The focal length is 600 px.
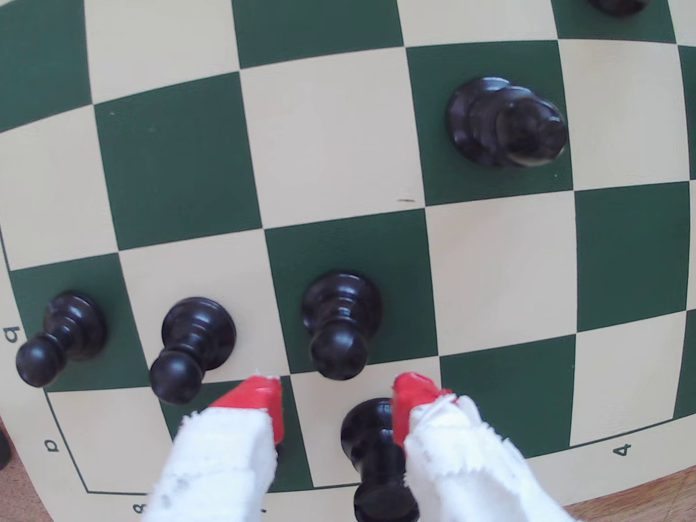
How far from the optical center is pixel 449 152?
131 mm

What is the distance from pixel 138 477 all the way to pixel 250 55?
0.122m

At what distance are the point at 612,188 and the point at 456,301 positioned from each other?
0.160 ft

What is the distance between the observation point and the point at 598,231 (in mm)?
136

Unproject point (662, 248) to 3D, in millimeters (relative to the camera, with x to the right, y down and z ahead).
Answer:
(83, -4, 137)

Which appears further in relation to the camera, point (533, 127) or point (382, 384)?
point (382, 384)

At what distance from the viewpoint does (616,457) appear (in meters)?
0.156

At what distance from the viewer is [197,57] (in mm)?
125

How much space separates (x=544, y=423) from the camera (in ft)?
0.497

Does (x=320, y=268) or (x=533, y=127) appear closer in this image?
(x=533, y=127)

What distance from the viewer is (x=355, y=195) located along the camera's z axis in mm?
134

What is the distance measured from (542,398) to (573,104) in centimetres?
7.7

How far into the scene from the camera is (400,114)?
0.129 m

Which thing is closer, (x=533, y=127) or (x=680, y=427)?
(x=533, y=127)

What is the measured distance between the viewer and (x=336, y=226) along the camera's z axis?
0.136m

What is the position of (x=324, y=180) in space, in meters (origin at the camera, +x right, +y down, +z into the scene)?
(-0.005, -0.018, 0.133)

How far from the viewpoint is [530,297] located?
0.463 ft

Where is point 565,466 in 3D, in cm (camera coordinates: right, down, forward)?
(6.4, 6.0, 15.6)

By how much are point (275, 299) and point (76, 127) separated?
6.6 cm

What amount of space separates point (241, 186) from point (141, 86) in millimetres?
35

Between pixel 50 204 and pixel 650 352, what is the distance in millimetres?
166
